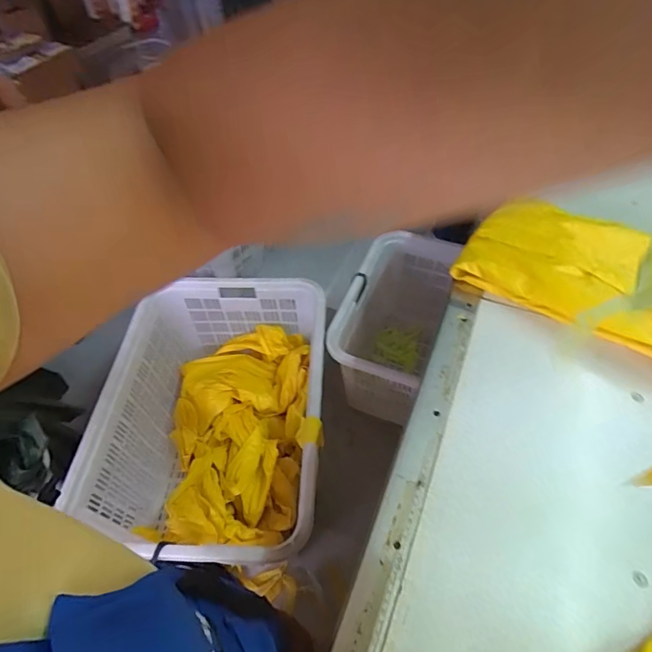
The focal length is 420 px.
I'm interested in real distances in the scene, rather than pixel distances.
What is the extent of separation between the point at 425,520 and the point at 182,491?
30.42 inches

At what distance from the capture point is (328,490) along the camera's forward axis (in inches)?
55.06

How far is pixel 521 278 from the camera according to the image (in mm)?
702

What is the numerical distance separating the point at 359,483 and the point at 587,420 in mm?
908

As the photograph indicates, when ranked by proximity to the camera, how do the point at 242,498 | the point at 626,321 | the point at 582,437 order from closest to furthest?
the point at 582,437
the point at 626,321
the point at 242,498

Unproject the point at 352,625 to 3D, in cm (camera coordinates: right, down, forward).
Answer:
(2.8, 31.9, 45.2)

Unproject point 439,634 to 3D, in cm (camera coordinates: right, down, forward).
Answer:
(11.9, 32.3, 44.5)

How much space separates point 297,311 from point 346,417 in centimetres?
41.3

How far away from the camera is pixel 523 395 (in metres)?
0.624

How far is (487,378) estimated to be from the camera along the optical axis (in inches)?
25.28

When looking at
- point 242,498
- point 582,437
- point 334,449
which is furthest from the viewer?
point 334,449

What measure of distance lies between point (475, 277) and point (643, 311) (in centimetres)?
25.5

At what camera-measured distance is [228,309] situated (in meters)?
1.476

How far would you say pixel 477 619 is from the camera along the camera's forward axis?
0.452 metres

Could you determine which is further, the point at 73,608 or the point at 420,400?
the point at 420,400

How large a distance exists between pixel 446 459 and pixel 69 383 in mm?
1378

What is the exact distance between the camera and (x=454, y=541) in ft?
1.646

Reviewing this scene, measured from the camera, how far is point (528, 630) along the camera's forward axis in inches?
17.46

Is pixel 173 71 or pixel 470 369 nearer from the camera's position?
pixel 173 71

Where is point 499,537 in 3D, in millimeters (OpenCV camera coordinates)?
(206, 251, 504)

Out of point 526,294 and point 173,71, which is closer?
point 173,71

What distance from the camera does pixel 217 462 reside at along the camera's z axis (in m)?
1.301

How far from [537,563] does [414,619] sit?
0.157m
